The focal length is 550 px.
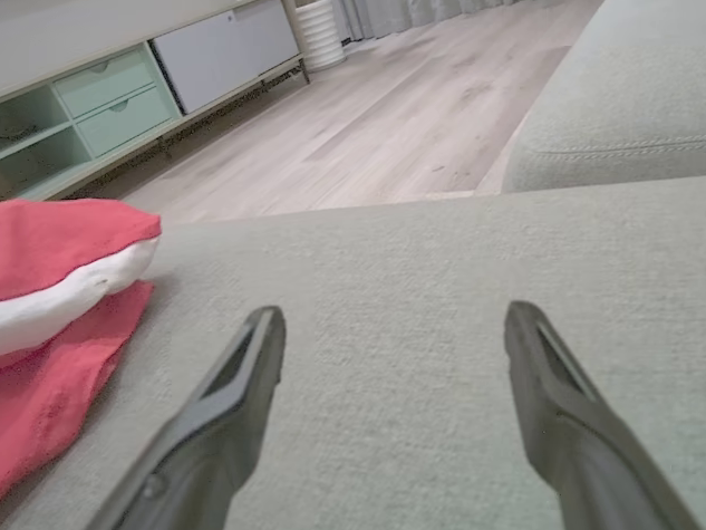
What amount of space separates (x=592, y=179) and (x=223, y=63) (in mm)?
2357

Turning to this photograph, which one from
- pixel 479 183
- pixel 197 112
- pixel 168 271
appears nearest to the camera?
pixel 168 271

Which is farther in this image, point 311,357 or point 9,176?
point 9,176

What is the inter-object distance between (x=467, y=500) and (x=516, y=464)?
1.9 centimetres

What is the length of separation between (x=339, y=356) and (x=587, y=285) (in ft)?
0.365

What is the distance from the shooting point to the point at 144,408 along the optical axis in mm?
257

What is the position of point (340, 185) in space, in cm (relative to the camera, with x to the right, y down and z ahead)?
(-3.3, -21.8, 153.6)

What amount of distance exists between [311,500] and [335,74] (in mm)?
3093

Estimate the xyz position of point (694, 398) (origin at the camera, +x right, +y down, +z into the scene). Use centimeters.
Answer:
(10.5, 4.1, 16.1)

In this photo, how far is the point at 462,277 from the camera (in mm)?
266

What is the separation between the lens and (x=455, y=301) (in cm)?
25.0

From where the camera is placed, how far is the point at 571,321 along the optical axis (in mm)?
212

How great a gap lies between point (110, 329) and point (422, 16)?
3.753m

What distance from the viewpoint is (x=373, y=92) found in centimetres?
238.6

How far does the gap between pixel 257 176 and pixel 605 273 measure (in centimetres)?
171.7

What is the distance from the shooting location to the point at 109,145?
2119 mm

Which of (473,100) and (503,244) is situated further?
(473,100)

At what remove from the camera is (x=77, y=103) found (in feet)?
6.598

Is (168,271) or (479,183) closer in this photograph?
(168,271)

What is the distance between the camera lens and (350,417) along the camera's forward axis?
0.683 ft

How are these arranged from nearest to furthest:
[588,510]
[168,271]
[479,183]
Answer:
[588,510]
[168,271]
[479,183]

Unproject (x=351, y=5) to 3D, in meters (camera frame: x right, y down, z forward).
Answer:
(-0.004, -1.766, 3.784)

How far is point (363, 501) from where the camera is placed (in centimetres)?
17.6
